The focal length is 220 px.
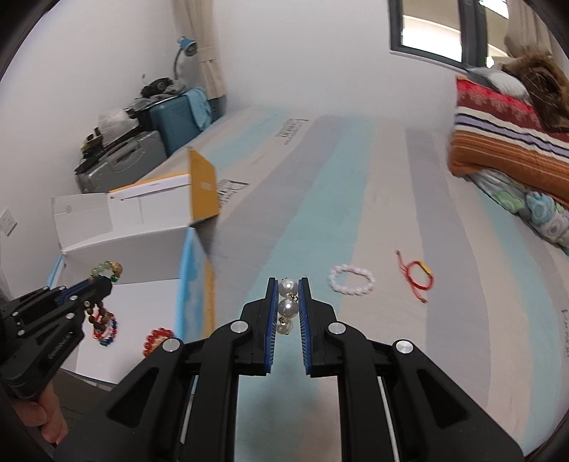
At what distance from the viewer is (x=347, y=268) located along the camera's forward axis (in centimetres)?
37.5

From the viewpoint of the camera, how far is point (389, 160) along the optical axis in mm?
712

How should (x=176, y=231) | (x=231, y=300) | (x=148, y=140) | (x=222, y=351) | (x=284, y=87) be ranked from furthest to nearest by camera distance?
1. (x=284, y=87)
2. (x=148, y=140)
3. (x=231, y=300)
4. (x=176, y=231)
5. (x=222, y=351)

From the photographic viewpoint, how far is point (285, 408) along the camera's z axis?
21.7cm

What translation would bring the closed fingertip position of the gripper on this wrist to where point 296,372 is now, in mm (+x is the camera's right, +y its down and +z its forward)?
(6, 156, 126)

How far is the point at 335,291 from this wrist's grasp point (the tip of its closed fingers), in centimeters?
23.6

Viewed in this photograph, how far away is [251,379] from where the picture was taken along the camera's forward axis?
24.9cm

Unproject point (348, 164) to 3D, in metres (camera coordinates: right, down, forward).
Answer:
(0.194, -0.225, 0.695)

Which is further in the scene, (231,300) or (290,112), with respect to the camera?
(290,112)

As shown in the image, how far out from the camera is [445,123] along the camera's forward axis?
832 millimetres

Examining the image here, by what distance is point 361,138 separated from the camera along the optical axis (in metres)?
0.84

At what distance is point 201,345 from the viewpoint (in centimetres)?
7.0

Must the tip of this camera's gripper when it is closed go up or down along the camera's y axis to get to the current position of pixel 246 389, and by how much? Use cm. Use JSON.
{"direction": "down", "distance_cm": 17.9}

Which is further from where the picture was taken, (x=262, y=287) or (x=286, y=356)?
(x=262, y=287)

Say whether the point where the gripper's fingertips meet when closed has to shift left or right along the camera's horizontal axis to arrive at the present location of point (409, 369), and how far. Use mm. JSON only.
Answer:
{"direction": "right", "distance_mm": 35}

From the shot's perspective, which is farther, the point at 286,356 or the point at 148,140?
the point at 148,140

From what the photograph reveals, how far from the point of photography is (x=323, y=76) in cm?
92.9

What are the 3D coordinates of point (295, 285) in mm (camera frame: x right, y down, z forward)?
(3, 30, 121)

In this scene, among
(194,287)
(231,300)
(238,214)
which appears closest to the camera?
(194,287)

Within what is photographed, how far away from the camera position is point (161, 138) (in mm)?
896

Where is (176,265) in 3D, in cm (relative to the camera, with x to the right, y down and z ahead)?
(-20.3, 6.0, 35.1)

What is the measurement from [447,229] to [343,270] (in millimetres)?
318

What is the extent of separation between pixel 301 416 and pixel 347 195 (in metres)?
0.51

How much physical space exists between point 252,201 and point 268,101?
88.6 centimetres

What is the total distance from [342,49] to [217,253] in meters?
1.11

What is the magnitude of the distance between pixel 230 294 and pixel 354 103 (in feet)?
3.56

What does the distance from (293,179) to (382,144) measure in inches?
18.19
